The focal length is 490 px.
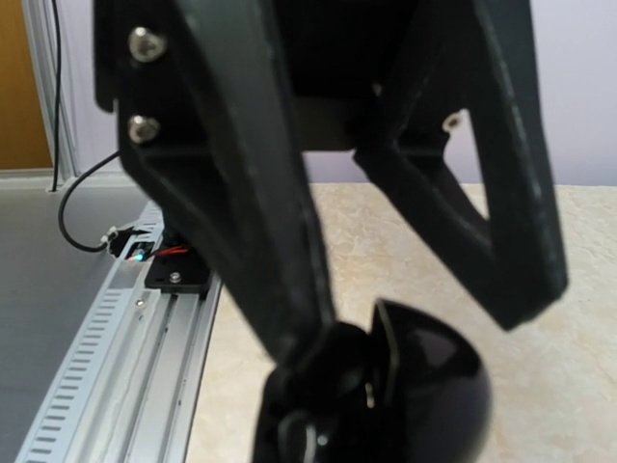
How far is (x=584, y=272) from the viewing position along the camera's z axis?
52.9 centimetres

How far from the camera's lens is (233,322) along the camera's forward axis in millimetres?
463

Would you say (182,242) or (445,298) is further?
(182,242)

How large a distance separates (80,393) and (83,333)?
78 mm

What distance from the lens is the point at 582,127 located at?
0.745 metres

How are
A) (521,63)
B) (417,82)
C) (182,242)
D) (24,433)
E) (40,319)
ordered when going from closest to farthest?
1. (521,63)
2. (417,82)
3. (24,433)
4. (40,319)
5. (182,242)

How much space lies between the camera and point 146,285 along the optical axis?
0.502m

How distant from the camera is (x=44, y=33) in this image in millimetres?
640

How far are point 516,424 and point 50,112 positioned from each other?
2.406 ft

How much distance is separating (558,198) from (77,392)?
68.2 centimetres

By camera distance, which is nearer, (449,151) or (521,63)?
(521,63)

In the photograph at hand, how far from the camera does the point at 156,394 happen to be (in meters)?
0.384

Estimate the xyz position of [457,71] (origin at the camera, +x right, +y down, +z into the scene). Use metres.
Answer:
(0.031, -0.033, 0.095)

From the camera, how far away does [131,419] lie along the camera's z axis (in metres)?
0.360

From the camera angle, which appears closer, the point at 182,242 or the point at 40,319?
the point at 40,319

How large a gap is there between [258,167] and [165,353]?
398 millimetres

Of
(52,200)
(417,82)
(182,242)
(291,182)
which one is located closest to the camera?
(291,182)

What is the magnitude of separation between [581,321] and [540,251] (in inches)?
17.93

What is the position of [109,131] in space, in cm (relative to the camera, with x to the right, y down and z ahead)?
(-30.9, -15.9, 74.4)

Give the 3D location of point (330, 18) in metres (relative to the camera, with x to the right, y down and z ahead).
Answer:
(0.006, -0.050, 0.111)

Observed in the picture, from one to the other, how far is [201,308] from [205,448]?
169 millimetres

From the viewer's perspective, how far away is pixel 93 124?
737 mm

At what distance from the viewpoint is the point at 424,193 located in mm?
115
